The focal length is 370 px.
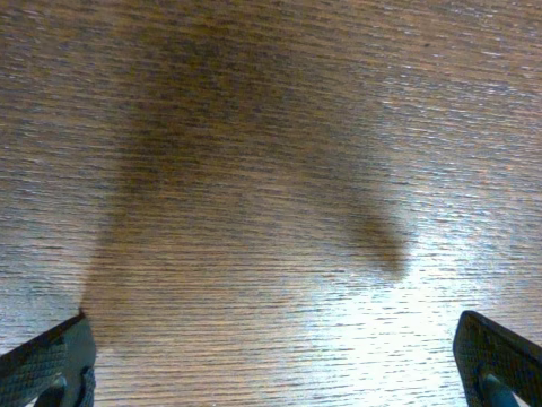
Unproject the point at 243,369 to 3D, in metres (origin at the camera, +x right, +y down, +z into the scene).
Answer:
(-0.008, 0.050, 0.109)

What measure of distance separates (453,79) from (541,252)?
6.4cm

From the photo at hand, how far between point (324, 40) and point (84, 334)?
0.09m

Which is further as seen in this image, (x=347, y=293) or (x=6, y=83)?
(x=347, y=293)

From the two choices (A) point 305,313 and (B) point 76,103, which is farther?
(A) point 305,313

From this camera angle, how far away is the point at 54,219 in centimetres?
8.7

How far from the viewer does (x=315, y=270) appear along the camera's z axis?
10.1 cm

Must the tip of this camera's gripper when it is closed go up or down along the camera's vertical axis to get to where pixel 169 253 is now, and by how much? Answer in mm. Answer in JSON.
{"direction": "up", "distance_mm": 21}

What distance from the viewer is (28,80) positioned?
77 mm

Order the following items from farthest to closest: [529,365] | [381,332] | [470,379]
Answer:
1. [381,332]
2. [470,379]
3. [529,365]

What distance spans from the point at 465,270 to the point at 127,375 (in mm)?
104

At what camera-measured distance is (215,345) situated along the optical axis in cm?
10.5

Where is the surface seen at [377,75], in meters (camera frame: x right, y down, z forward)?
(0.025, -0.030, 0.086)

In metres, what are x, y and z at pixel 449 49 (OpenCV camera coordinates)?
(0.043, -0.037, 0.086)

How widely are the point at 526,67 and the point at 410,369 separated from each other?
0.10 m

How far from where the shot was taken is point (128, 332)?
0.10 meters

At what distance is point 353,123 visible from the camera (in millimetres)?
89

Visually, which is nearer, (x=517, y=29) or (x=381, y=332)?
(x=517, y=29)

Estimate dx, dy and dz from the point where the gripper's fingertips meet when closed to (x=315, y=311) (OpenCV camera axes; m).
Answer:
(0.012, -0.003, 0.011)

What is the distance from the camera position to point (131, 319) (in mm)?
99

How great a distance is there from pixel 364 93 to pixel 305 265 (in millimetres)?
47

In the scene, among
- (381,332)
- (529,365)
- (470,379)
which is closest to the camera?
(529,365)

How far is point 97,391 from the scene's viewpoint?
0.10m

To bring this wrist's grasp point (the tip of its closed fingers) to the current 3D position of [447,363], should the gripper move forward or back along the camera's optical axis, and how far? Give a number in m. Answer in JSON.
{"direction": "forward", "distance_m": 0.025}

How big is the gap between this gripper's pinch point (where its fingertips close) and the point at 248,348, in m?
0.02

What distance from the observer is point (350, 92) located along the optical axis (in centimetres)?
8.6

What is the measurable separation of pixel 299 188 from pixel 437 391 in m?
0.09
